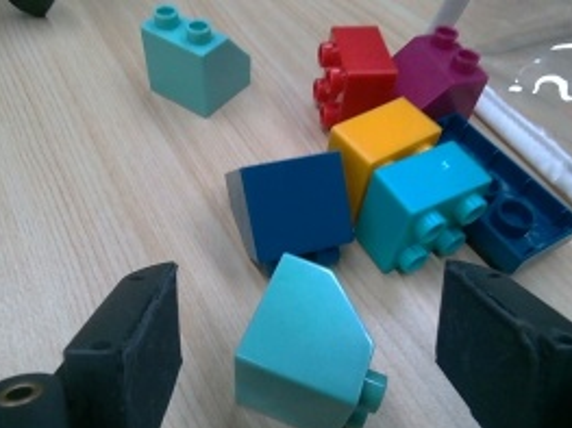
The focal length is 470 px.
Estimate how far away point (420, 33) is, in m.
0.24
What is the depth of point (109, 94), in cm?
20.2
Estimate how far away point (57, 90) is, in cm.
20.1
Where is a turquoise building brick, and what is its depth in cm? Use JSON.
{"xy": [196, 61], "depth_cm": 17.6}
